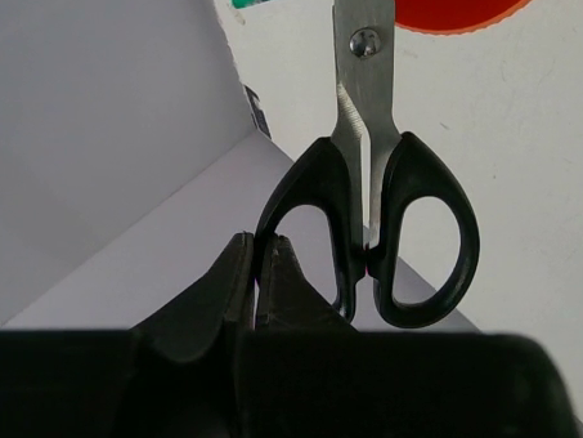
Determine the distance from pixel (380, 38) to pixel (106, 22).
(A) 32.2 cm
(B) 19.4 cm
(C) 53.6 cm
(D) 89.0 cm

C

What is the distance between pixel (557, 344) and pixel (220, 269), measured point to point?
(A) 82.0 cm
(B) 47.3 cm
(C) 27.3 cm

B

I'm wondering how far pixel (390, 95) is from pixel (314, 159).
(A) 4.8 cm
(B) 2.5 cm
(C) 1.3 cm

B

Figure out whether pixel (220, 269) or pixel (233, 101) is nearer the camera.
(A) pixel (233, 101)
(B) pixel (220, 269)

B

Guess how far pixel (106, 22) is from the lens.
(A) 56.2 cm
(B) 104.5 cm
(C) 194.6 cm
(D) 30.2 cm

A

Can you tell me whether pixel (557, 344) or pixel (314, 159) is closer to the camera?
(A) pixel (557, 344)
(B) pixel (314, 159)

B

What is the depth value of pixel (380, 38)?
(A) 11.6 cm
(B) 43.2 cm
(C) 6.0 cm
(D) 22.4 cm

A

